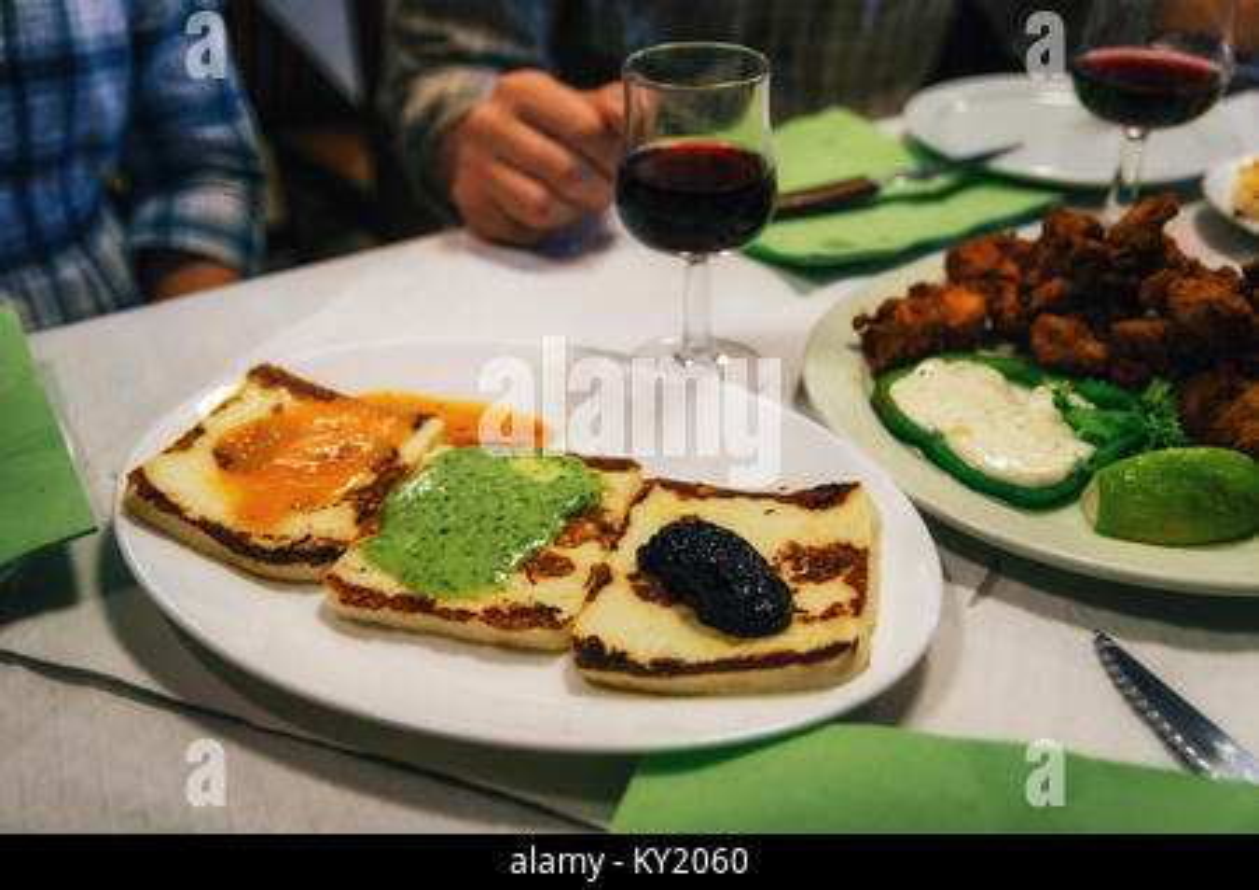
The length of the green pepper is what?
It measures roughly 102 millimeters.
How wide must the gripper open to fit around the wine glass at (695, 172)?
Something like 64 millimeters.
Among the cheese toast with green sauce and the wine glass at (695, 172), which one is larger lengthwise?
The wine glass is bigger.
